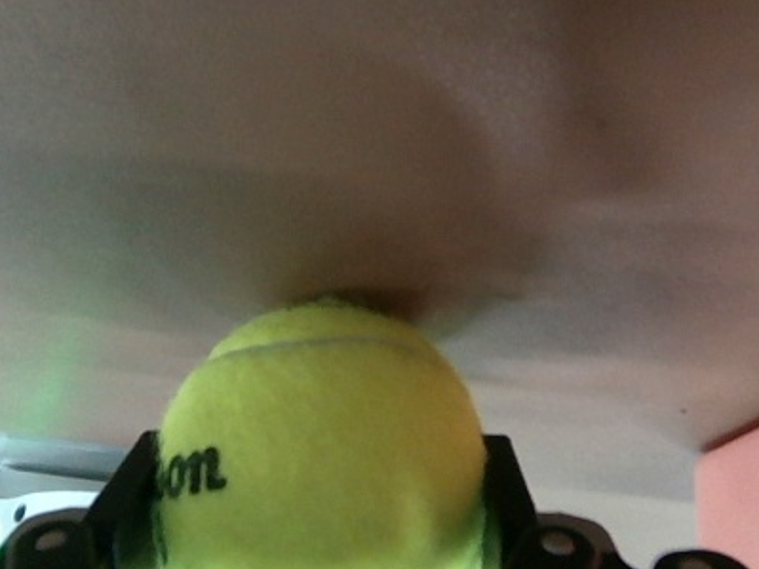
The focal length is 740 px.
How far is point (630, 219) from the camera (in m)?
0.110
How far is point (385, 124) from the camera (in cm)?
9.7
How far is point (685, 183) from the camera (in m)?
0.102
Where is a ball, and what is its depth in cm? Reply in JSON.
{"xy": [322, 474], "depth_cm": 11.6}
